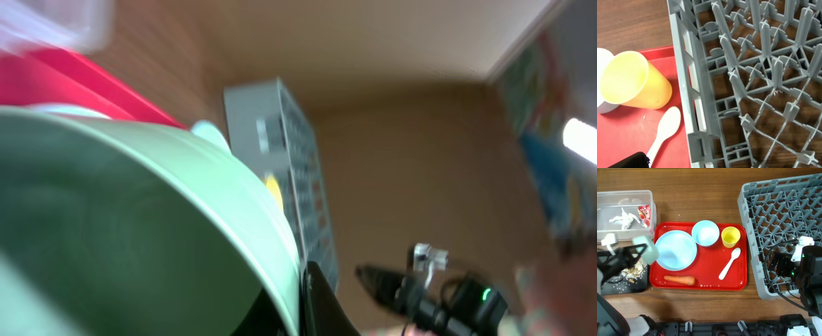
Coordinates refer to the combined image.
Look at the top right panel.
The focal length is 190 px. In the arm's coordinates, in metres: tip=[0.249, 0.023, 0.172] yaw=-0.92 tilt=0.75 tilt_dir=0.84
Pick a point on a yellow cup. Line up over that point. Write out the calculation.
Yellow cup: pixel (635, 83)
Spot straight below the gripper: (759, 155)
Error right in the image ≈ -0.194 m
Error up in the image ≈ 0.110 m
Image right, in the arm's axes = (cos(yaw), sin(yaw)) = (cos(-0.92), sin(-0.92)) = (0.606, -0.796)
Image up, in the arm's axes = (-sin(yaw), cos(yaw)) = (0.796, 0.606)
Move = error right * image right + error up * image up = -0.194 * (0.606, -0.796) + 0.110 * (0.796, 0.606) = (-0.030, 0.221) m
New position = tip + move = (0.249, 0.023) + (-0.030, 0.221) = (0.219, 0.244) m
Distance to move = sqrt((-0.030)^2 + 0.221^2) = 0.223 m
Lined up already (within 0.02 m)? 0.223 >= 0.02, so no
